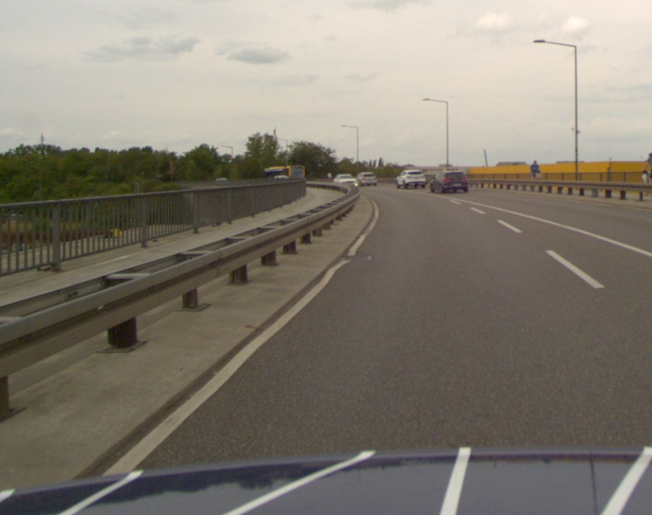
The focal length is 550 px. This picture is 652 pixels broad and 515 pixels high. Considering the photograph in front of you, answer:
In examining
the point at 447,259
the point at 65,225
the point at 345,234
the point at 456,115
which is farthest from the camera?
the point at 456,115

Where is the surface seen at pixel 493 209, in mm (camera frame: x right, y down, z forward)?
(6306, -1684, 19816)

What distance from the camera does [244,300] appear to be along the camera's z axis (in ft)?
24.7

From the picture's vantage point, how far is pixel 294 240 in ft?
31.0

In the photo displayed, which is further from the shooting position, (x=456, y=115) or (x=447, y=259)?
(x=456, y=115)

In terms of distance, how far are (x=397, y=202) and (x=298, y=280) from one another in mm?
19886

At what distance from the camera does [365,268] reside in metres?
9.80

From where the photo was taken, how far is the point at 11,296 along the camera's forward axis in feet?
26.8

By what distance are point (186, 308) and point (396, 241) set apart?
8082 mm

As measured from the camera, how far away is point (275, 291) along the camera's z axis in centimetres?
802

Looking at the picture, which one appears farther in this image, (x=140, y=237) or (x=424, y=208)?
(x=424, y=208)

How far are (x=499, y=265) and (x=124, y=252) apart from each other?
6.40 metres

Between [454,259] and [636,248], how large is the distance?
340cm

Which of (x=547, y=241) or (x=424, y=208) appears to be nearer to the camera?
(x=547, y=241)

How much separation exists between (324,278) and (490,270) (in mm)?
2641

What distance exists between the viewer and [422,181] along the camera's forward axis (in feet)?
150

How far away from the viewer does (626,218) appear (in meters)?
13.8

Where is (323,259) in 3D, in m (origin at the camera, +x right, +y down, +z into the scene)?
(0.06, 0.03, 10.67)

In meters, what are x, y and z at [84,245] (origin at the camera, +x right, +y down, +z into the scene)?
(-3.44, -0.26, 9.53)

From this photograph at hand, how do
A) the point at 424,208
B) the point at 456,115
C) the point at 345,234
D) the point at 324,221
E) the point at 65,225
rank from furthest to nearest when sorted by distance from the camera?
the point at 456,115 > the point at 424,208 > the point at 345,234 > the point at 324,221 > the point at 65,225

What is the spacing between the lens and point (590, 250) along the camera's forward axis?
9.38 meters

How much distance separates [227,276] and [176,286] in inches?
49.6

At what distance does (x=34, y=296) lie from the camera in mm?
8193
